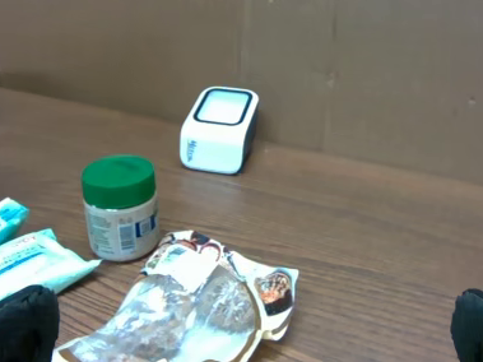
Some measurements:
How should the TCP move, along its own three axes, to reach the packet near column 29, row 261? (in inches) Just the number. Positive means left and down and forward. (7.6, 6.0, 8.0)
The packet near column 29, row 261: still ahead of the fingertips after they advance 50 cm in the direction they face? No.
